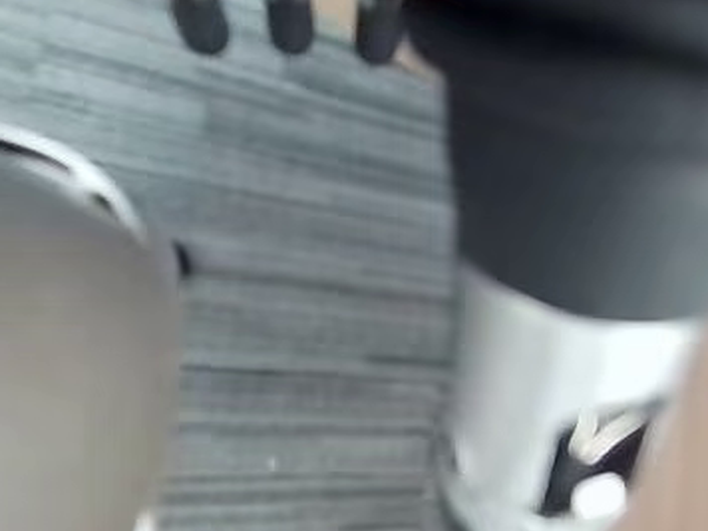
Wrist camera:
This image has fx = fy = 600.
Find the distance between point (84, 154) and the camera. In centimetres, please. 56.0 centimetres
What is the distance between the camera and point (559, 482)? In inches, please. 4.6 inches
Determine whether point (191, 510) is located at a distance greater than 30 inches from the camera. no
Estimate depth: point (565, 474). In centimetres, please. 11.6 centimetres
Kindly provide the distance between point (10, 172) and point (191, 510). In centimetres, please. 56.2 centimetres
